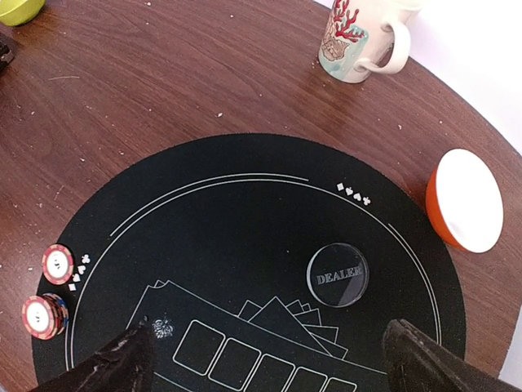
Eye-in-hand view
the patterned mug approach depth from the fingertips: 22 centimetres.
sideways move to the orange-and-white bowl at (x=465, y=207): Right by 23 centimetres.
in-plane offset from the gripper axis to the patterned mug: Right by 10 centimetres, up by 15 centimetres.
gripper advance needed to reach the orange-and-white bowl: 17 centimetres.
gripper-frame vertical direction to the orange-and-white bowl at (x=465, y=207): Down.
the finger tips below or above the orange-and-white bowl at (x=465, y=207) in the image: Below.
